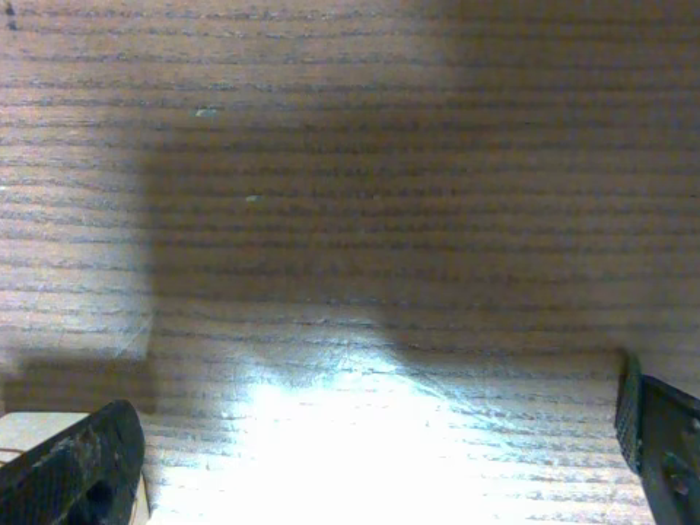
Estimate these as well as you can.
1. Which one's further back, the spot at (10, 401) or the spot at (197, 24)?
The spot at (10, 401).
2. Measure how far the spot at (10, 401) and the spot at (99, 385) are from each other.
22 mm.
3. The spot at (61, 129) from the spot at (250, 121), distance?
37 mm.
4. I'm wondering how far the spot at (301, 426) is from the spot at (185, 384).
26 mm.
